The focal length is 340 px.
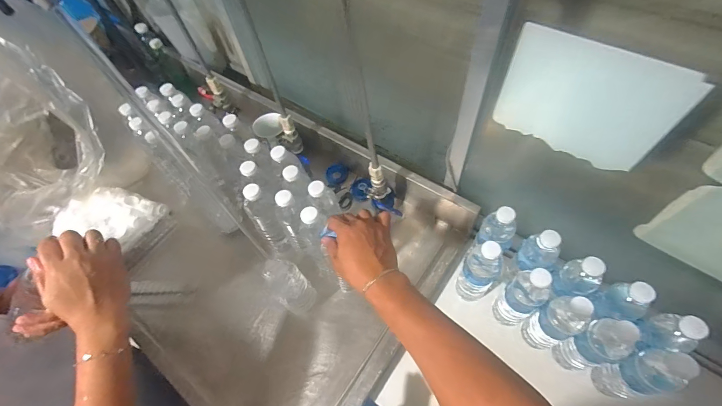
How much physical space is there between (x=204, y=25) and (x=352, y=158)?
63.3 centimetres

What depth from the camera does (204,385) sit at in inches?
26.68

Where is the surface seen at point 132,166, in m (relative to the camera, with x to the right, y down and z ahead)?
(-0.647, -0.104, 0.951)

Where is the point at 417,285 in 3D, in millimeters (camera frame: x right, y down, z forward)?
(121, 175, 717)

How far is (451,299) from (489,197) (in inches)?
9.25

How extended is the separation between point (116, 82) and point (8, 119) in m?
0.283

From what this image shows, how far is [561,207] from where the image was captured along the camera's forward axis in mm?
638

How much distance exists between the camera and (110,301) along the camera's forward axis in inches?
17.03

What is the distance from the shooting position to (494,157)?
2.209ft

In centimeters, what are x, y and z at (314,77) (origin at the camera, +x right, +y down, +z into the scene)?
(-12.4, -33.6, 89.7)

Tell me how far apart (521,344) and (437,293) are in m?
0.192

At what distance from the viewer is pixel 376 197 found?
0.730 metres

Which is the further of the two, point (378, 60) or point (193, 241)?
point (378, 60)

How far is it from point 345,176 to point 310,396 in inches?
20.13

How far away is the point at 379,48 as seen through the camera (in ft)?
3.053

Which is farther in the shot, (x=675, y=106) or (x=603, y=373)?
(x=603, y=373)

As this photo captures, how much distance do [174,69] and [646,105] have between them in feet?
3.823

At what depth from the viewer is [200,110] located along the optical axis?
30.73 inches

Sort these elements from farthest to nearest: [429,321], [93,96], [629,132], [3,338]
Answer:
[93,96] > [3,338] > [629,132] > [429,321]

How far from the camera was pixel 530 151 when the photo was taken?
63.4 cm

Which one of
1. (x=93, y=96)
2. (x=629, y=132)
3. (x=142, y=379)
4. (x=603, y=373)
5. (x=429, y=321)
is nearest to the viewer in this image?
(x=429, y=321)

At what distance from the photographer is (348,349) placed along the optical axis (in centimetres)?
67.0

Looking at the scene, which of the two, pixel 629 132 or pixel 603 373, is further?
pixel 603 373
